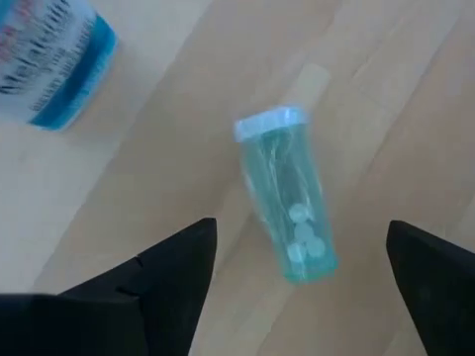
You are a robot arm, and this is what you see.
I need the approach-axis distance from the fingertips to the teal bottle.
Answer:
Around 2.2 centimeters
what's the in-plane offset to the teal bottle from the tool tip's line
Answer:
Left: 0.6 centimeters, up: 0.7 centimeters
Determine the displacement, expressed in the gripper frame, that brings the fingertips to the blue label.
Answer:
Left: 7.9 centimeters, up: 5.7 centimeters, back: 0.1 centimeters
